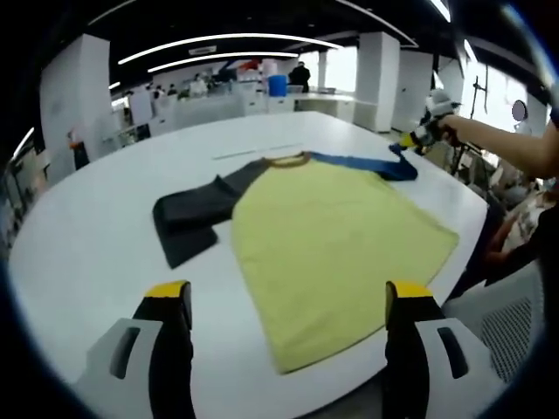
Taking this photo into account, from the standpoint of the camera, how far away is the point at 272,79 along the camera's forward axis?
222.9 cm

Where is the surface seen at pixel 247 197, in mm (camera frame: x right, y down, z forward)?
(-73, -14, 336)

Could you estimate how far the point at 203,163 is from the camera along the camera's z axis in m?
0.476

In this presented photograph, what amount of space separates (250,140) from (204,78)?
5.903 meters

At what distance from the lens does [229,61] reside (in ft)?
15.223

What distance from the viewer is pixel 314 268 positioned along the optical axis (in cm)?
22.1

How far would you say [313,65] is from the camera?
5066 millimetres

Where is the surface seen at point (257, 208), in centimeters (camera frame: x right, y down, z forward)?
(-5.1, 0.4, 31.2)

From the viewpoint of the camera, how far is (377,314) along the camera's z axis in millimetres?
167

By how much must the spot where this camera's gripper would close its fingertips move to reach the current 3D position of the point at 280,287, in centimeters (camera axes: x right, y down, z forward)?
(-0.5, 4.4, 7.6)

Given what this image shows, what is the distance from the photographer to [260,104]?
214.5 centimetres

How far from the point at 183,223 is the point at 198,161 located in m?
0.286

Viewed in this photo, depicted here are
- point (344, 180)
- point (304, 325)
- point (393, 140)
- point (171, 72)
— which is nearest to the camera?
point (304, 325)

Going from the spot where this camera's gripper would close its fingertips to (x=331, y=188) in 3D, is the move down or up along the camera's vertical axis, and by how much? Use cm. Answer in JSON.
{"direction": "up", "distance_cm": 8.4}

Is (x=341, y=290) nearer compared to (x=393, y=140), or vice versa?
(x=341, y=290)

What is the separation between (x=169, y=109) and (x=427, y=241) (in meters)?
2.505

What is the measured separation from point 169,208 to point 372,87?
4649 mm

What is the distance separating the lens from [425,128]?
31.2 centimetres

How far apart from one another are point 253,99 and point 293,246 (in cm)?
235.5

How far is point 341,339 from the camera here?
0.486 feet

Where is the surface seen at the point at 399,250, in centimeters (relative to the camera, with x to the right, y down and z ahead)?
(17.0, 6.8, 23.9)

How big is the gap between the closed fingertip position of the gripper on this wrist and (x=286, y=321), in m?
0.082

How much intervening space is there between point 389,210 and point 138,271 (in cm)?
43.9

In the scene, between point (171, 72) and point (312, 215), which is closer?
point (312, 215)

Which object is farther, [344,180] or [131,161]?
[131,161]

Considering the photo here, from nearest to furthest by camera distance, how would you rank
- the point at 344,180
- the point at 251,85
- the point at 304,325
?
1. the point at 304,325
2. the point at 344,180
3. the point at 251,85

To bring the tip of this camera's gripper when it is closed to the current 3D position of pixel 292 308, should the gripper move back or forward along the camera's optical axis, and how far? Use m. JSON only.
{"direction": "forward", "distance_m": 0.054}
